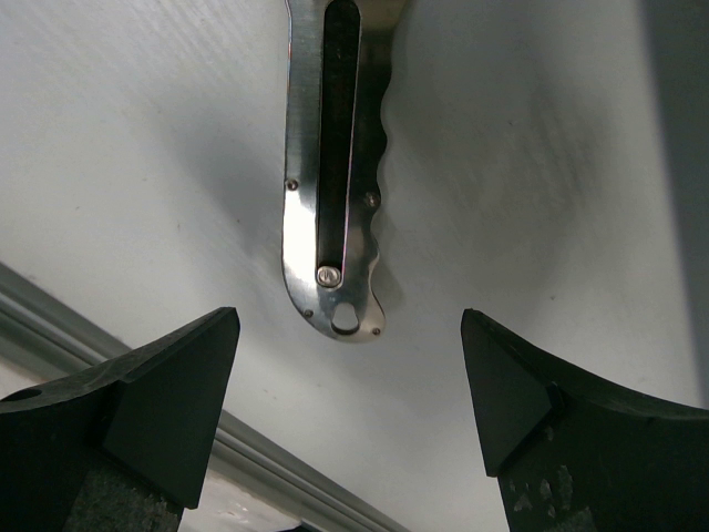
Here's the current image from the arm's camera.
- estimated depth of point (308, 87): 11.0 cm
- sensor-to-point (667, 82) distance: 11.2 cm
- distant one of point (499, 85), point (153, 421): point (499, 85)
- depth to point (311, 102): 11.3 cm
- point (353, 60) vs point (361, 262) closest: point (353, 60)
- point (667, 82) to point (499, 85) dist: 4.3 cm
